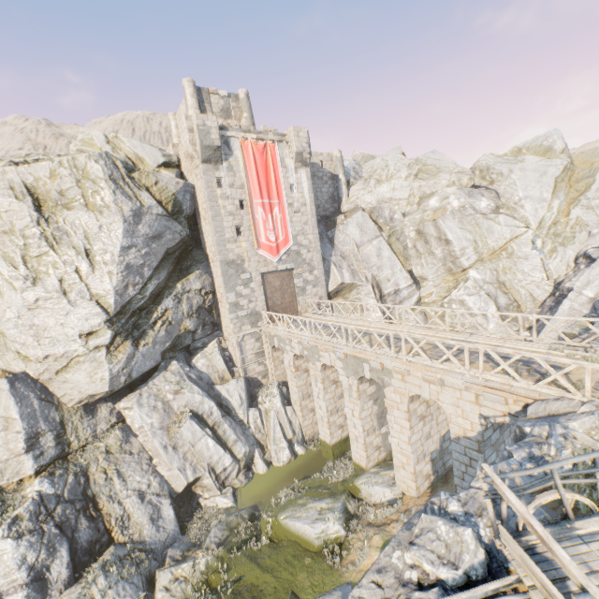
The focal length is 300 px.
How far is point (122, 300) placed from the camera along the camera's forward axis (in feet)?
55.9

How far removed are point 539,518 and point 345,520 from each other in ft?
34.6

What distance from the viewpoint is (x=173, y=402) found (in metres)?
18.4

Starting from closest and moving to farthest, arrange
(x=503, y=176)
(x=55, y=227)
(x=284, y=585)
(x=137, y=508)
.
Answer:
1. (x=284, y=585)
2. (x=137, y=508)
3. (x=55, y=227)
4. (x=503, y=176)

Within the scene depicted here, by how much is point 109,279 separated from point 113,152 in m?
10.0

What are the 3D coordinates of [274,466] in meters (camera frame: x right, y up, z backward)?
(-1.62, -10.92, -19.58)

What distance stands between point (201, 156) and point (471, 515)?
21681 mm

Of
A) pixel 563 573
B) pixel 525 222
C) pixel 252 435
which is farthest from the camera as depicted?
pixel 525 222

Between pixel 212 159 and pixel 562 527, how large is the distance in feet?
73.6

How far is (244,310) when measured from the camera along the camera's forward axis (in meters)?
21.9

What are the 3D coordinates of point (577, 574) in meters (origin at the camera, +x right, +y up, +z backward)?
(2.67, -2.64, -2.88)

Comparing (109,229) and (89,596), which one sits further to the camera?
(109,229)

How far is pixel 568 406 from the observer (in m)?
7.73

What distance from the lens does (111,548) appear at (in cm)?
1379

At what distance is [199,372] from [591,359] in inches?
785

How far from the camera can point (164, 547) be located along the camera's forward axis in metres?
14.8

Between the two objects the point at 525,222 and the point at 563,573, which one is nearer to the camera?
the point at 563,573

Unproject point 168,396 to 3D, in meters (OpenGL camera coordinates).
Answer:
(-8.10, -5.97, -18.45)

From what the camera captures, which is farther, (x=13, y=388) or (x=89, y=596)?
(x=13, y=388)

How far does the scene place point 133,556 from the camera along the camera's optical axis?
45.0 feet

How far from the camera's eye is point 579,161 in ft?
95.8

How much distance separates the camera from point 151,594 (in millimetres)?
12797

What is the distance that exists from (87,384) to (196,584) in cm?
1108
